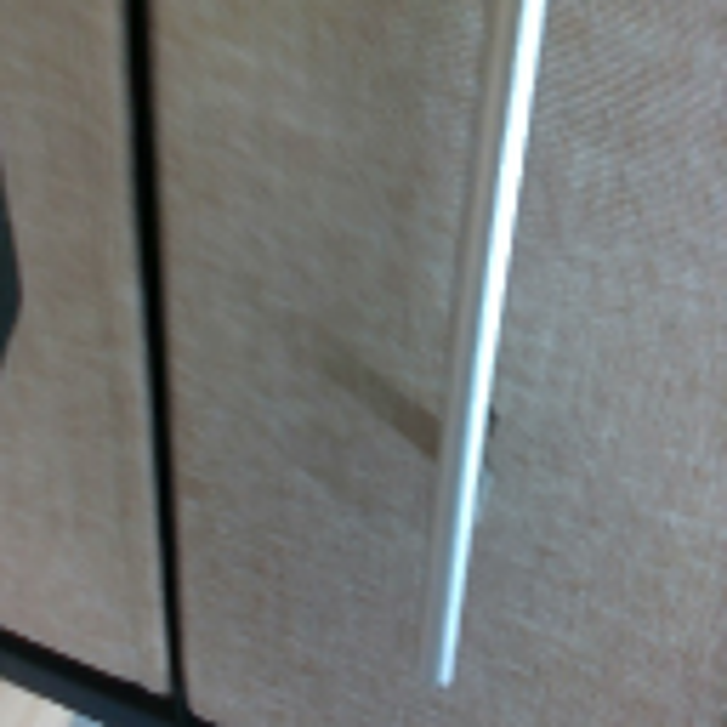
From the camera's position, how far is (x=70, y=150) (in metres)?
0.212

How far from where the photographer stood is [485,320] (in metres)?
0.166

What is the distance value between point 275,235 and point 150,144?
4.1 centimetres

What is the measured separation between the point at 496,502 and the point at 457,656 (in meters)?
0.050

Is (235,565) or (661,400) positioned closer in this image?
(661,400)

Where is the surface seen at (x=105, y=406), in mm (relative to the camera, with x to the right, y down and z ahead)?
(-90, 12, 244)

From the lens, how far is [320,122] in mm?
186

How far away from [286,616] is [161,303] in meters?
0.096

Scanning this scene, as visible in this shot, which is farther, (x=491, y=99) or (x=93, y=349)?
(x=93, y=349)

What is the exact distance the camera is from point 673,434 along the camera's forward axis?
0.616 feet

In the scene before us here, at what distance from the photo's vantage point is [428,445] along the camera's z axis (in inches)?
8.32

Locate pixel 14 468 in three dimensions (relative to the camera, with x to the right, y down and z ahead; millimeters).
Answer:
(-132, 30, 268)

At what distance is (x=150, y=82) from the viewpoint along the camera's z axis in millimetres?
196

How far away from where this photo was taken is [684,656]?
0.211 m

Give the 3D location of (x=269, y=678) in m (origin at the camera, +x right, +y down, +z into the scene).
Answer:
(-0.036, 0.091, 0.269)

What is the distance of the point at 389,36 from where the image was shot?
17.2cm

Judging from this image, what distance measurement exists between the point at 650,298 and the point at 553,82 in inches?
1.86

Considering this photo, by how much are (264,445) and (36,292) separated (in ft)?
0.278

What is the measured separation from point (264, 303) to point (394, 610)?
0.298ft

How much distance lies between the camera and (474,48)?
0.550 feet
